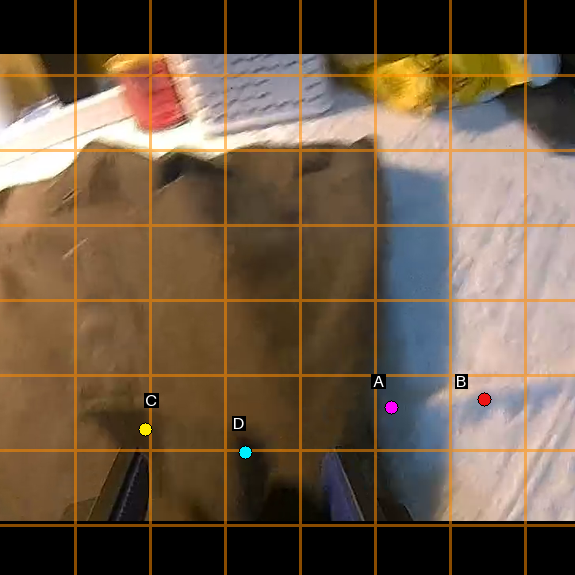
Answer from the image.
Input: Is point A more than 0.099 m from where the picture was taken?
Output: Yes
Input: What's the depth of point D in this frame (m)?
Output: 0.148 m
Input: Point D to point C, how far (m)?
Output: 0.041 m
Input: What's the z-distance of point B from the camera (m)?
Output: 0.155 m
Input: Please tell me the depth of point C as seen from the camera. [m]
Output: 0.164 m
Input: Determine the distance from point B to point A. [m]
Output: 0.033 m
